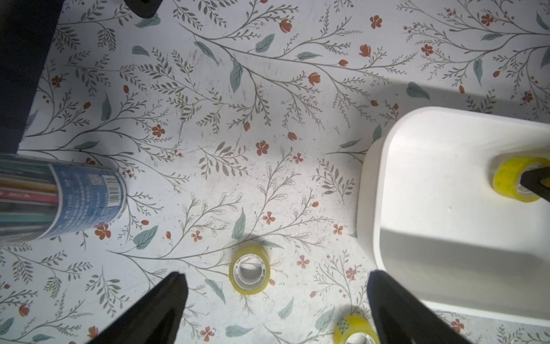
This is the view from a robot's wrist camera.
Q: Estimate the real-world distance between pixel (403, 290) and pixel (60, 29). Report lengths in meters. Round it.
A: ~0.42 meters
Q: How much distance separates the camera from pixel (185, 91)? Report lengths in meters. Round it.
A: I'd estimate 0.24 meters.
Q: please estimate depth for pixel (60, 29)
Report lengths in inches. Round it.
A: Its depth is about 10 inches.
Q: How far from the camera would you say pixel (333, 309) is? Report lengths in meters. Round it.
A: It's roughly 0.23 meters from the lens.
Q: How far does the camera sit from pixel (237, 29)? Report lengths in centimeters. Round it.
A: I'd say 25 centimeters.
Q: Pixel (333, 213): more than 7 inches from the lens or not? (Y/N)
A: Y
